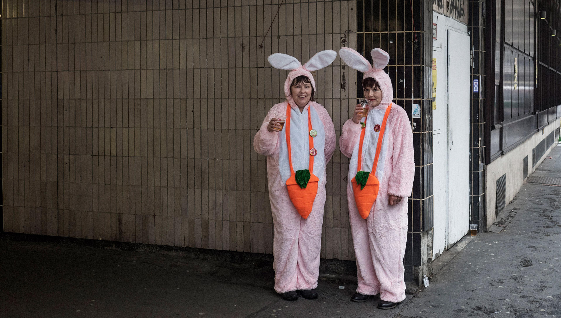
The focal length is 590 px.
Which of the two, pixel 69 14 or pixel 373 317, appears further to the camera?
pixel 69 14

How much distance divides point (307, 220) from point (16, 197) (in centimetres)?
409

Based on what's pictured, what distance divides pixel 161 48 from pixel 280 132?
207 cm

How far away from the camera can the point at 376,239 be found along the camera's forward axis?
5020 millimetres

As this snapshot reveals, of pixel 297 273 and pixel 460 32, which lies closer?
pixel 297 273

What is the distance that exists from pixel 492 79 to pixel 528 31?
579cm

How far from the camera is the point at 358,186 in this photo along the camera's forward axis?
16.3ft

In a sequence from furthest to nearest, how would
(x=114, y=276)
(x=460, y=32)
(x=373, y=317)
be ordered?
1. (x=460, y=32)
2. (x=114, y=276)
3. (x=373, y=317)

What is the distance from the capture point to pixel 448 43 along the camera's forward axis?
6617 mm

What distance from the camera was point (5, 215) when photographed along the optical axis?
7.39 meters

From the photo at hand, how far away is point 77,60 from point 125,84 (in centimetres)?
73

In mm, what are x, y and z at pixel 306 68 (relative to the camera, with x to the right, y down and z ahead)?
(230, -795, 5172)

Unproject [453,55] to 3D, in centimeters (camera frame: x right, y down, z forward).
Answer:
(200, -120, 680)

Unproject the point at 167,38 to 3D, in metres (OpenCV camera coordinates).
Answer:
(-1.23, -1.31, 6.42)

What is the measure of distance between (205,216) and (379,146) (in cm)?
229

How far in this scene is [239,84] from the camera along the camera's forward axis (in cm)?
611

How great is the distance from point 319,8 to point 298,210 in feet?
6.58

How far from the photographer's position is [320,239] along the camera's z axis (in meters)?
5.31

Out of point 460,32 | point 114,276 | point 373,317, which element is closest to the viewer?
point 373,317

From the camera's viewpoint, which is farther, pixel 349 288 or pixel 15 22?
pixel 15 22

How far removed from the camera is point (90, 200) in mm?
6906

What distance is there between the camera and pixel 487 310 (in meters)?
4.90

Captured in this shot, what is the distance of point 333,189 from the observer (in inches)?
227
